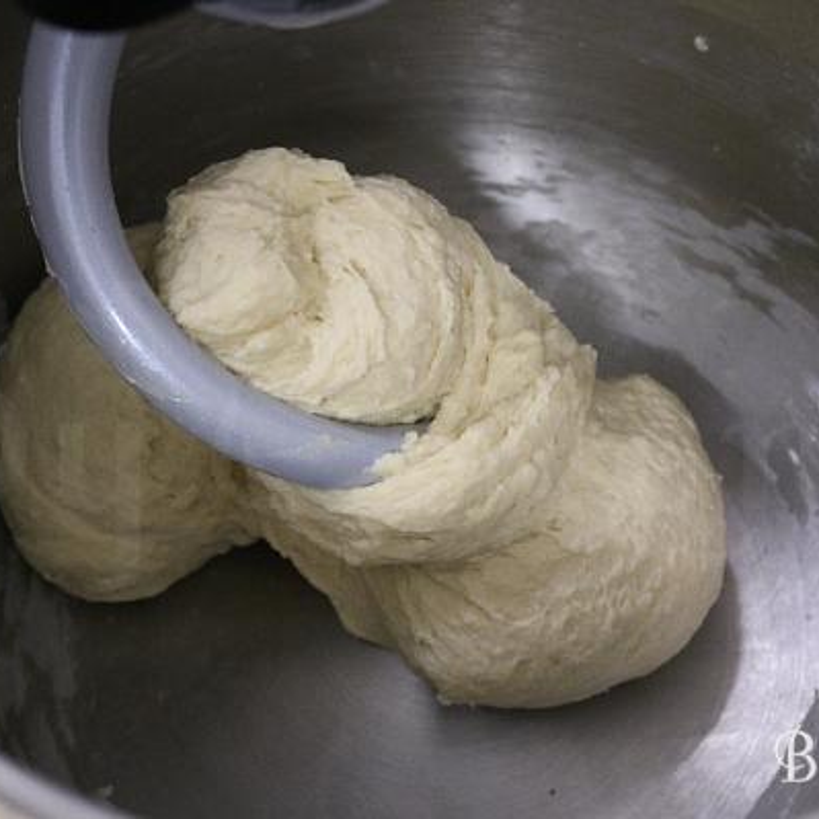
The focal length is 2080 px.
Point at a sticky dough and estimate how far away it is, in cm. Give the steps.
Position in the image: (448, 520)
Opposite edges: (23, 317), (719, 563)
Span in the image = sqrt((719 - 23)**2 + (563 - 317)**2) = 738 px
True span ~ 15.5 cm
Distance = focal length * true span / span in the image = 2080 * 15.5 / 738 = 43.7 cm
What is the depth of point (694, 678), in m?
0.467
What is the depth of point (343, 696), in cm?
46.8
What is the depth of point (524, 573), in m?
0.440
